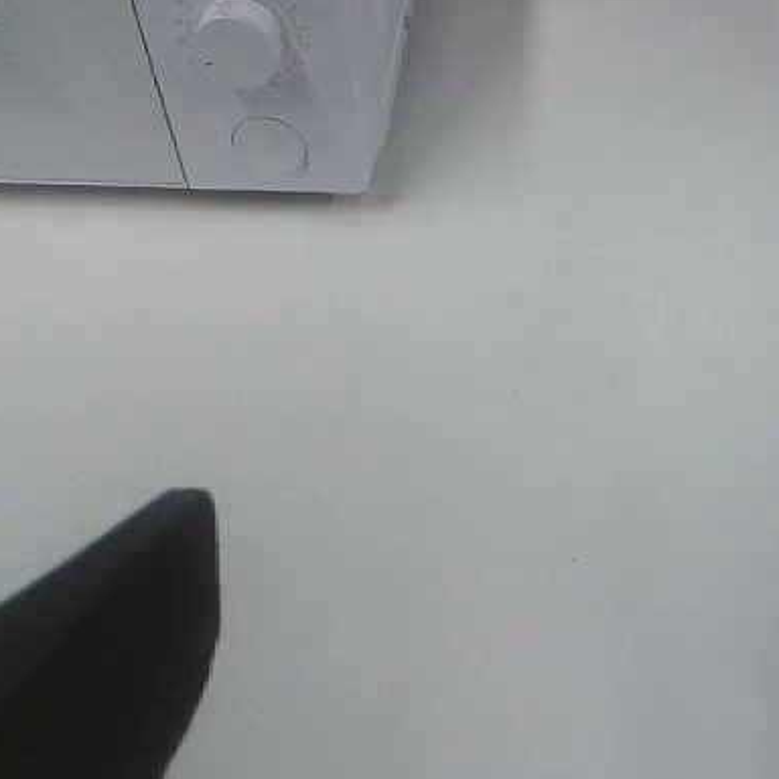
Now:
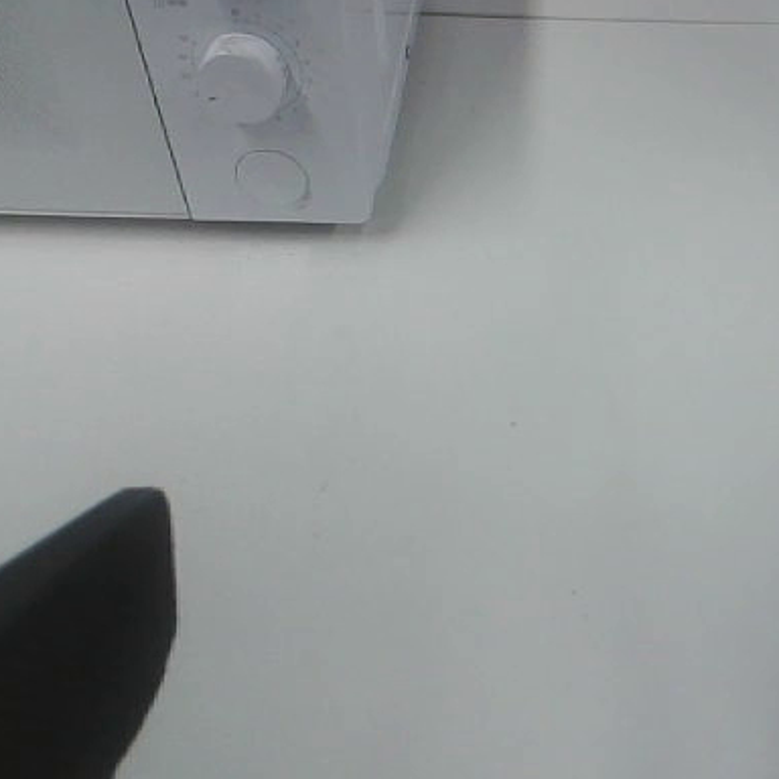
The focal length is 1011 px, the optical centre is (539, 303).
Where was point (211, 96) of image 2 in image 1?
[208, 61]
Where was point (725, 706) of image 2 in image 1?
[723, 670]
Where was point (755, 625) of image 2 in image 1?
[754, 590]
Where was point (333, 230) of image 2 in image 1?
[332, 199]
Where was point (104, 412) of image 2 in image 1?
[103, 380]
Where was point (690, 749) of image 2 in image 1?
[688, 711]
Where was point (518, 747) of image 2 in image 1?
[516, 709]
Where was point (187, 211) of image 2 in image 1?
[184, 181]
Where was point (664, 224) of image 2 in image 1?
[665, 193]
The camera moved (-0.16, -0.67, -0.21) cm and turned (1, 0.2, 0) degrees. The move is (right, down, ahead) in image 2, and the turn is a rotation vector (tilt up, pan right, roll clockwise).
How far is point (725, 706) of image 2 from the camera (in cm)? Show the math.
Match in image 1: (723, 670)
Lens distortion: small
Without the rotation = (723, 670) rotated by (-1, -0.2, 0) degrees = (721, 690)
Disparity in y = 690 - 706 = -16 px
Pixels from centre = 690 - 303 = 387 px
Depth = (focal length * move down - pixels from centre * move ahead) / disparity = (1011 * (-0.67) - 387 * (-0.21)) / (-16) = (-677.37 - (-81.27)) / (-16) = -596.1 / (-16) = 37.3 cm
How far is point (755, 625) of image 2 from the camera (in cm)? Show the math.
Match in image 1: (754, 590)
Lens distortion: small
Without the rotation = (754, 590) rotated by (-1, -0.2, 0) degrees = (751, 609)
Disparity in y = 609 - 625 = -16 px
Pixels from centre = 609 - 303 = 306 px
Depth = (focal length * move down - pixels from centre * move ahead) / disparity = (1011 * (-0.67) - 306 * (-0.21)) / (-16) = (-677.37 - (-64.26)) / (-16) = -613.11 / (-16) = 38.3 cm
